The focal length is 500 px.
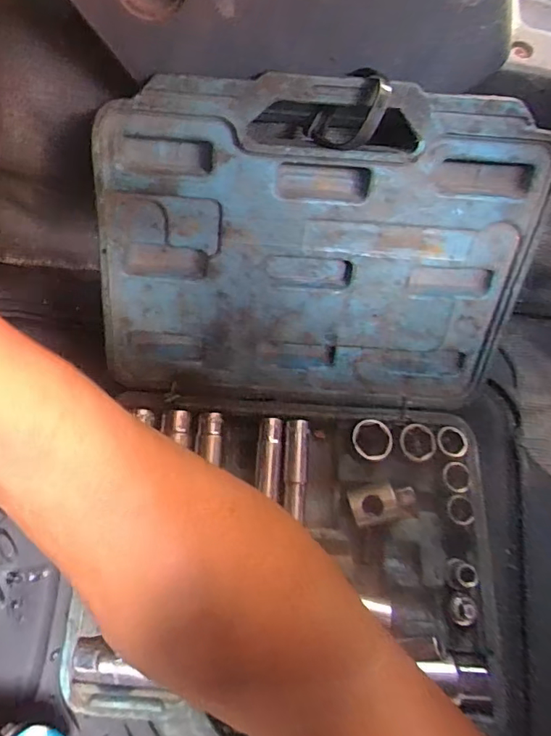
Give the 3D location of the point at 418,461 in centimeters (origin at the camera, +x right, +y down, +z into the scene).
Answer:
(9.0, 5.7, 33.6)

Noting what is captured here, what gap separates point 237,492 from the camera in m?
0.217

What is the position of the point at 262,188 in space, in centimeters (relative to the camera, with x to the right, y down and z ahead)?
(-0.7, -9.7, 26.3)

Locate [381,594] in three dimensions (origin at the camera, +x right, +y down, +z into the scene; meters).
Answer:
(0.063, 0.135, 0.329)

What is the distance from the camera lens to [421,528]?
0.334 meters

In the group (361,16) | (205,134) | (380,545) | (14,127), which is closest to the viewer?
(361,16)

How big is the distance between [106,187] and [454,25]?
0.617 feet

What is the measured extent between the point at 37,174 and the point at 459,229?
0.868 ft

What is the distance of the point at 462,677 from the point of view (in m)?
0.312

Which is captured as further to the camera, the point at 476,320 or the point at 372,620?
the point at 476,320

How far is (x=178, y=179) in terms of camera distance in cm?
26.0

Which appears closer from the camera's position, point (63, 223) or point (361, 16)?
point (361, 16)

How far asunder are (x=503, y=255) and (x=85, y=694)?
1.117 ft

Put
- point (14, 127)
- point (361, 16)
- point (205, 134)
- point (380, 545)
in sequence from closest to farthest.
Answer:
point (361, 16)
point (205, 134)
point (14, 127)
point (380, 545)

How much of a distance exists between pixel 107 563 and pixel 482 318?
0.253m

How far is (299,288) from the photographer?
300 mm

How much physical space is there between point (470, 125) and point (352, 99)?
0.198 feet

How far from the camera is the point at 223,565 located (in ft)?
0.647

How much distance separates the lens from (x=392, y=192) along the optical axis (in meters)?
0.268

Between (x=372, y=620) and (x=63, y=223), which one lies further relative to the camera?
(x=63, y=223)

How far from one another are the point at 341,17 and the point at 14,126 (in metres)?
0.197

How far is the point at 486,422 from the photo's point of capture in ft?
1.188

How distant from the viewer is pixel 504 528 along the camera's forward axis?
0.352m
